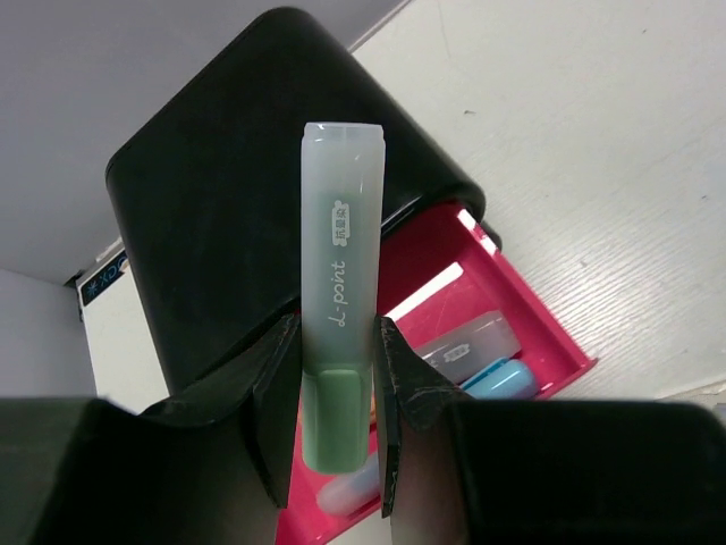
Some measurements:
**Question:** Camera distance of pixel [45, 60] in m? Round it. Leave out the unit.
**Answer:** 0.42

**Question:** How far away from the viewer does pixel [255, 183] sit in m? Round it. Leave out the unit.
**Answer:** 0.24

**Question:** Which is the closer of the two, pixel [229, 308] or pixel [360, 24]?
**Answer:** pixel [229, 308]

**Question:** Distance from pixel [627, 99] to pixel [360, 24] in m? Round it. Leave out the unit.
**Answer:** 0.31

**Question:** Please compute the straight-line distance between pixel [229, 308] and pixel [44, 214]. Give it in m. Round it. Leave out the unit.
**Answer:** 0.46

